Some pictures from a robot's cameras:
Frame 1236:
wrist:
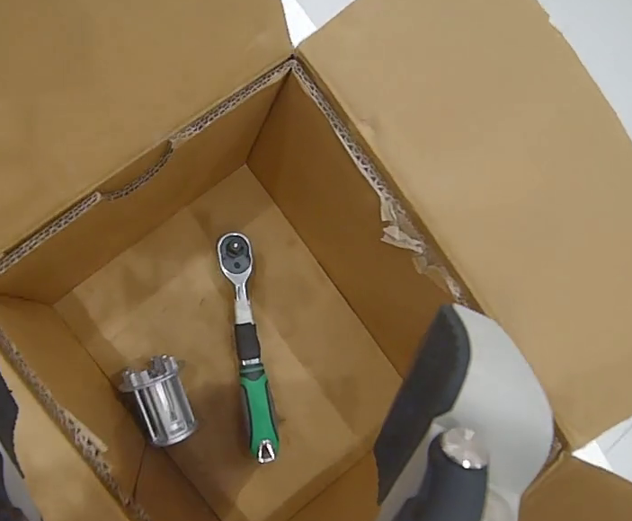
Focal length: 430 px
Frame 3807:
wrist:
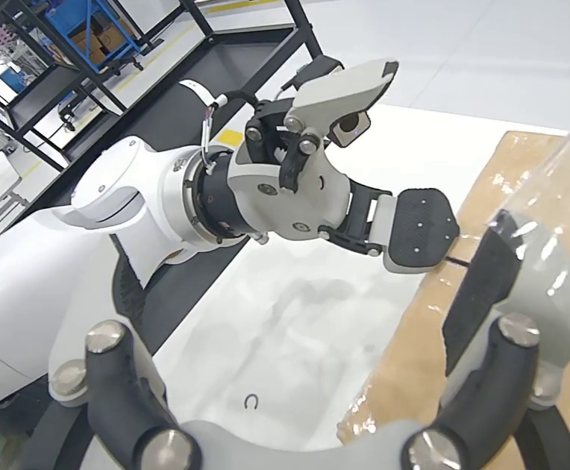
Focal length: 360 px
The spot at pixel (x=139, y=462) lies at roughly 70 mm from the camera.
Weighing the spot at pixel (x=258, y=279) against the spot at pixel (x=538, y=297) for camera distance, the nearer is the spot at pixel (x=538, y=297).
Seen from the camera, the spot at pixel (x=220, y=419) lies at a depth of 429 mm.
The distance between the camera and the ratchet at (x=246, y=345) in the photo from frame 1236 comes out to 370 mm.
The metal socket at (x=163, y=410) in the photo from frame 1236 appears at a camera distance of 319 mm.
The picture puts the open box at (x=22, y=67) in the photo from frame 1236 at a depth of 176 mm.
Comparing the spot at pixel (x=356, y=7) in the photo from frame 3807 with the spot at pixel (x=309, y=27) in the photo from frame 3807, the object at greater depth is the spot at pixel (x=356, y=7) in the photo from frame 3807.
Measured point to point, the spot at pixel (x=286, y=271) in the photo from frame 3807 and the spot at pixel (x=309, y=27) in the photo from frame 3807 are 474 mm apart.
